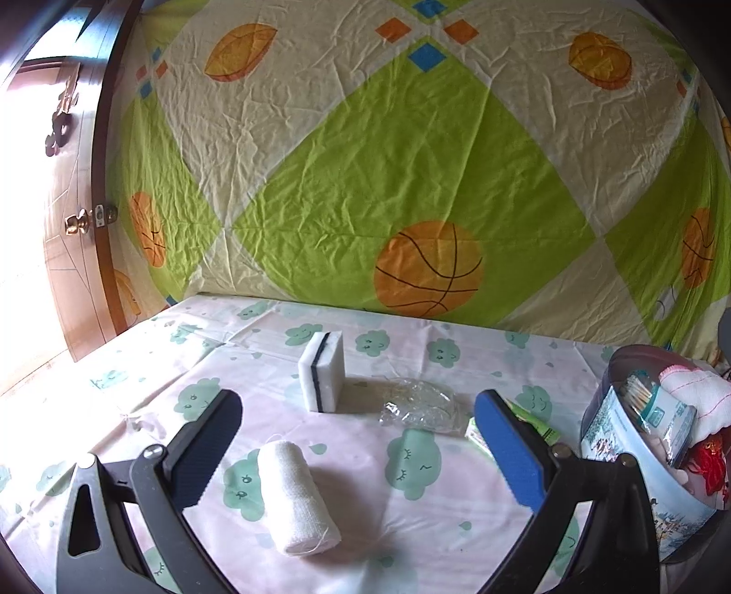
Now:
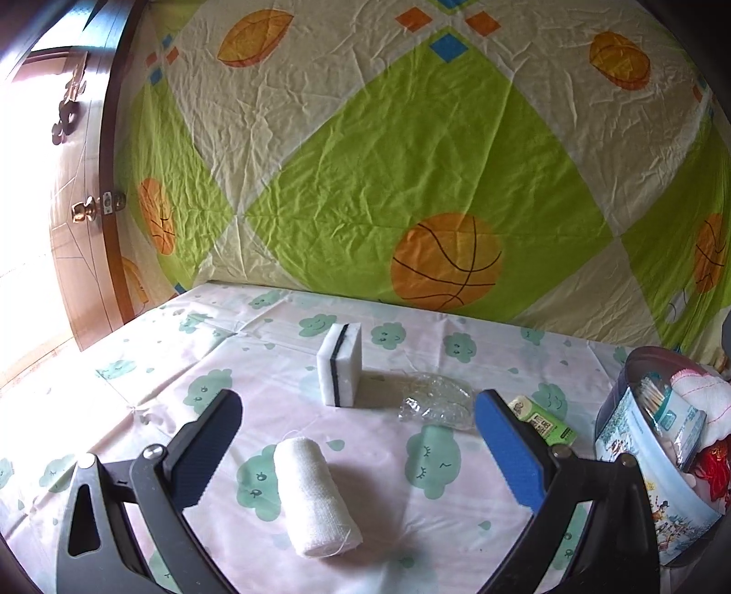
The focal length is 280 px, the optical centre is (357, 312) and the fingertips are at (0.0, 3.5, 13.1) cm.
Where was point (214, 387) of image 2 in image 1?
[204, 395]
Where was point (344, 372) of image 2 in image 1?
[325, 378]
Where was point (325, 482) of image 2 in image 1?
[304, 482]
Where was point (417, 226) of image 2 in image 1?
[398, 235]
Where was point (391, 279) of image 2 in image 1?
[374, 288]
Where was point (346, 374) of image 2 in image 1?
[327, 380]
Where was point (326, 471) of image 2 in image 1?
[307, 473]
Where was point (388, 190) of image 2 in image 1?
[369, 201]
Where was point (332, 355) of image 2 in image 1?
[313, 362]
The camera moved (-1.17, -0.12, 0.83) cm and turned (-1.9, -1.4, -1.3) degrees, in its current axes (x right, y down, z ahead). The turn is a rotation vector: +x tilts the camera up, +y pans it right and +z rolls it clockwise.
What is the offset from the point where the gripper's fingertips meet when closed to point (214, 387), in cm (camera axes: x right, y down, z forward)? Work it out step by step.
Same point in image 1: (204, 395)
Lens distortion: too large to triangulate
Estimated depth ≈ 24.3 cm
Right of the camera ≈ -14.0 cm
Down from the camera ≈ 7.4 cm
From the fingertips = (right, down, depth) − fingertips = (-14.0, 7.4, 24.3) − (0.0, 3.5, 13.1) = (-14.0, 3.9, 11.2) cm
If I closed now, would that point be between the fingertips? no
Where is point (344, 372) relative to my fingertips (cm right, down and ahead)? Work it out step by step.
Same point in image 1: (325, 378)
Lens distortion: too large to triangulate
Estimated depth ≈ 21.6 cm
Right of the camera = (x − centre x) × depth / focal length = (344 − 357) × 21.6 / 280 = -1.0 cm
Down from the camera = (y − centre y) × depth / focal length = (372 − 312) × 21.6 / 280 = 4.6 cm
From the fingertips = (right, down, depth) − fingertips = (-1.0, 4.6, 21.6) − (0.0, 3.5, 13.1) = (-1.0, 1.1, 8.5) cm
If I closed now, would that point be between the fingertips? no
